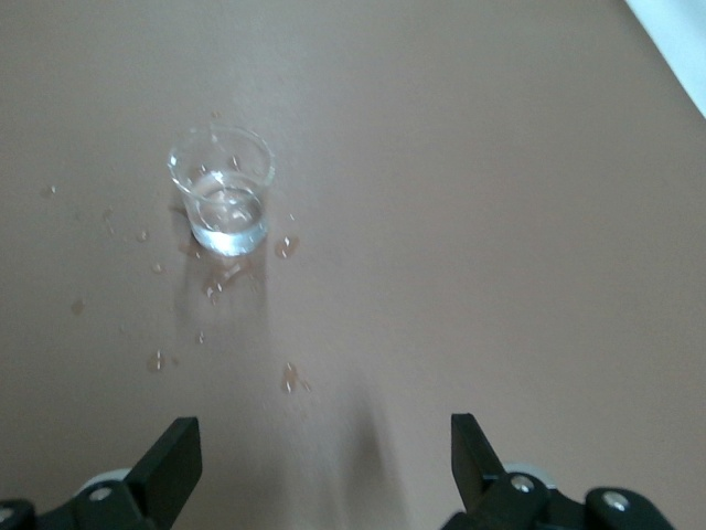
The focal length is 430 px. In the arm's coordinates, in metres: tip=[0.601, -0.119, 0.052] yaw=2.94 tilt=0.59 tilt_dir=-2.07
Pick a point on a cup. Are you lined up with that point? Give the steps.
Cup: at (222, 165)
Going straight down, the gripper lands at: (311, 433)
Error right in the image ≈ -0.062 m
Error up in the image ≈ 0.162 m
Image right, in the arm's axes = (cos(yaw), sin(yaw)) = (cos(2.94), sin(2.94)) = (-0.980, 0.200)
Image up, in the arm's axes = (-sin(yaw), cos(yaw)) = (-0.200, -0.980)
Move = error right × image right + error up × image up = -0.062 × (-0.980, 0.200) + 0.162 × (-0.200, -0.980) = (0.028, -0.171) m
Goal = tip + move = (0.601, -0.119) + (0.028, -0.171) = (0.629, -0.290) m
Distance to move = √(0.028² + (-0.171)²) = 0.173 m
Lined up (within 0.02 m)? 0.173 ≥ 0.02, so no
